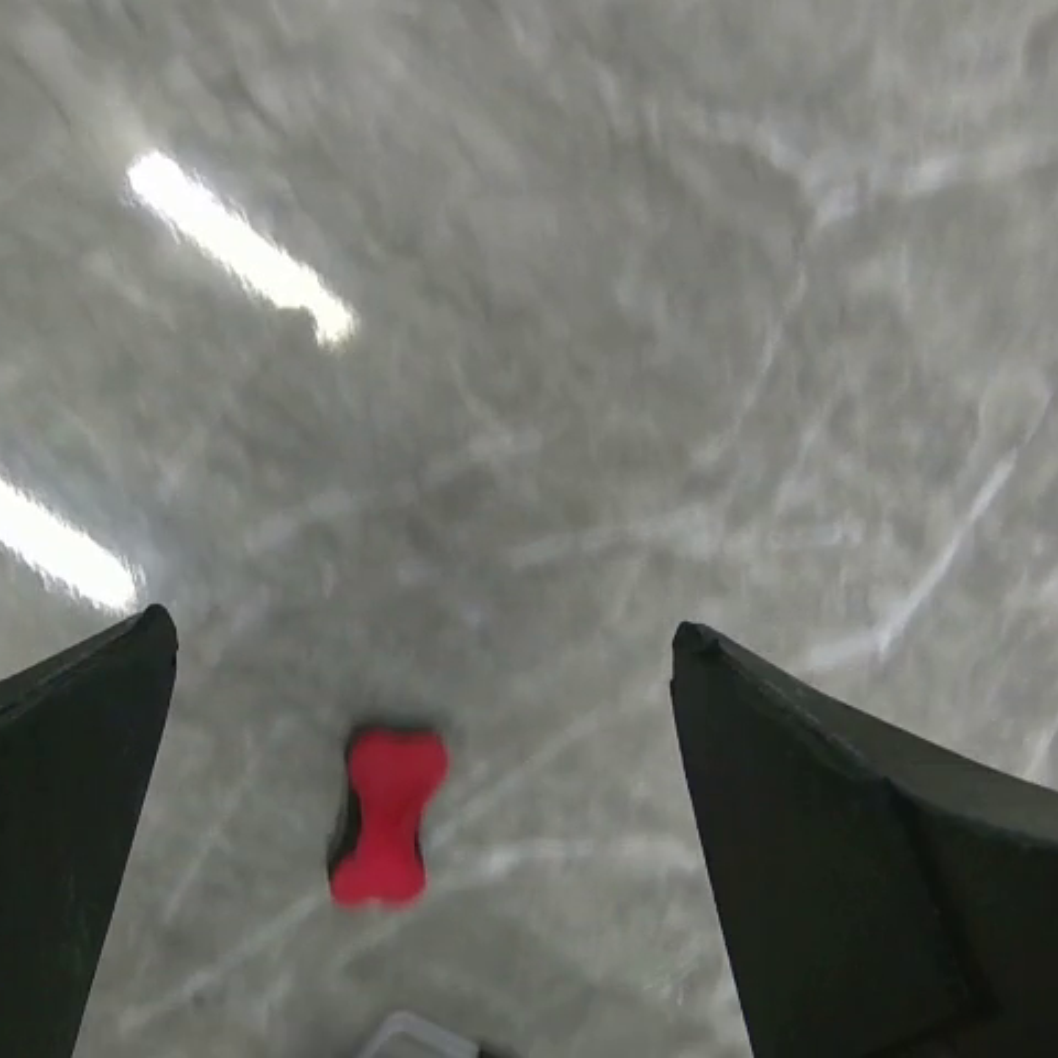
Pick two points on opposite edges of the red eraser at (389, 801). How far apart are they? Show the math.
Real span ≈ 6.9 cm
Endpoints: (374, 901), (401, 731)
Apparent span = sqrt((401 - 374)^2 + (901 - 731)^2) = 172 px
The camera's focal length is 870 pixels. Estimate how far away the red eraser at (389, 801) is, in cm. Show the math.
Depth = focal length * real span / apparent span = 870 * 6.9 / 172 = 34.9 cm
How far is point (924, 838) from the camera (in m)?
0.072
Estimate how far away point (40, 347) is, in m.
0.285
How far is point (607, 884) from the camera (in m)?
0.376
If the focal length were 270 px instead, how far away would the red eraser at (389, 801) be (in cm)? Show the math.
Depth = focal length * real span / apparent span = 270 * 6.9 / 172 = 10.8 cm
